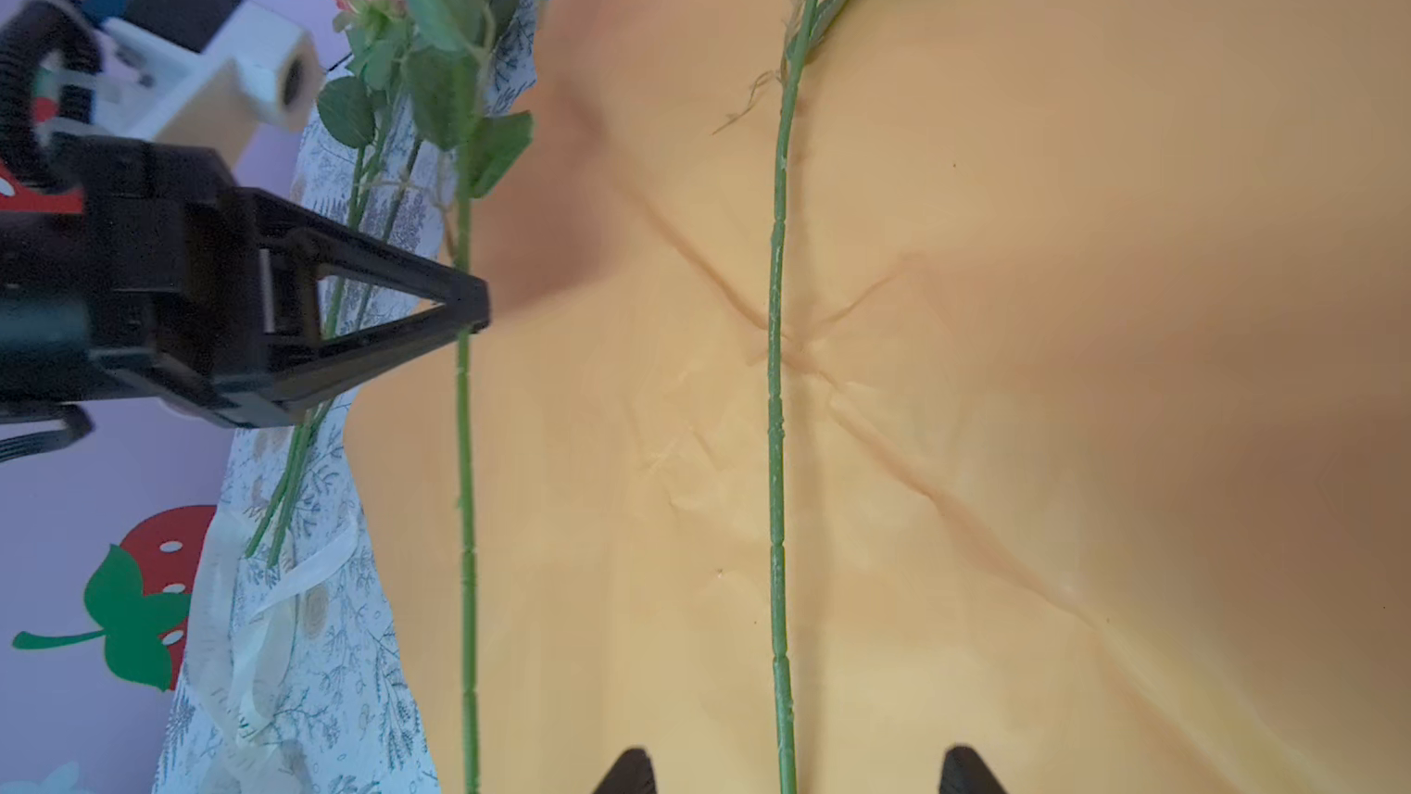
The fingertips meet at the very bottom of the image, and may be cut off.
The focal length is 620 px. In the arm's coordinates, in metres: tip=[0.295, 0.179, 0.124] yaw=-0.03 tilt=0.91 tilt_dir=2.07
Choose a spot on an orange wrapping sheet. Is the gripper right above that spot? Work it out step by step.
Orange wrapping sheet: at (1243, 277)
Where the gripper would land: (996, 706)
Error right in the image: about 0.080 m
Error up in the image: about 0.106 m
Image right, in the arm's axes = (cos(yaw), sin(yaw)) = (cos(-0.03), sin(-0.03)) = (1.000, -0.030)
Image up, in the arm's axes = (-sin(yaw), cos(yaw)) = (0.030, 1.000)
Move = error right * image right + error up * image up = 0.080 * (1.000, -0.030) + 0.106 * (0.030, 1.000) = (0.083, 0.104) m
Goal = tip + move = (0.295, 0.179) + (0.083, 0.104) = (0.378, 0.283) m
Distance to move = sqrt(0.083^2 + 0.104^2) = 0.133 m
Lined up (within 0.02 m)? 0.133 >= 0.02, so no
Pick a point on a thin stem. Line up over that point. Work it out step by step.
Thin stem: at (774, 359)
Where the gripper would land: (996, 706)
Error right in the image: about -0.073 m
Error up in the image: about 0.117 m
Image right, in the arm's axes = (cos(yaw), sin(yaw)) = (cos(-0.03), sin(-0.03)) = (1.000, -0.030)
Image up, in the arm's axes = (-sin(yaw), cos(yaw)) = (0.030, 1.000)
Move = error right * image right + error up * image up = -0.073 * (1.000, -0.030) + 0.117 * (0.030, 1.000) = (-0.069, 0.119) m
Goal = tip + move = (0.295, 0.179) + (-0.069, 0.119) = (0.226, 0.298) m
Distance to move = sqrt((-0.069)^2 + 0.119^2) = 0.138 m
Already lined up (within 0.02 m)? 0.138 >= 0.02, so no
